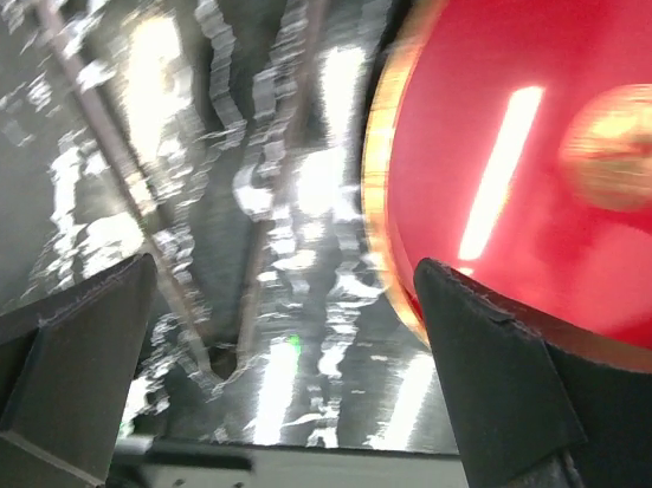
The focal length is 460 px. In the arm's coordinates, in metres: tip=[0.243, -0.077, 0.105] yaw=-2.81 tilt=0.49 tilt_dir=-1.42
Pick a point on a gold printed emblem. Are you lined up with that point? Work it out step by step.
Gold printed emblem: pixel (614, 150)
Going straight down, the gripper lands at: (269, 175)
Gap right in the image ≈ 0.187 m
Gap up in the image ≈ 0.013 m
Image right, in the arm's axes = (cos(yaw), sin(yaw)) = (cos(-2.81), sin(-2.81)) = (-0.946, -0.326)
Image up, in the arm's axes = (-sin(yaw), cos(yaw)) = (0.326, -0.946)
Move = gap right * image right + gap up * image up = 0.187 * (-0.946, -0.326) + 0.013 * (0.326, -0.946) = (-0.173, -0.073) m
New position = tip + move = (0.243, -0.077) + (-0.173, -0.073) = (0.070, -0.150) m
Length of the move = sqrt((-0.173)^2 + (-0.073)^2) = 0.188 m
Lined up (within 0.02 m)? 0.188 >= 0.02, so no
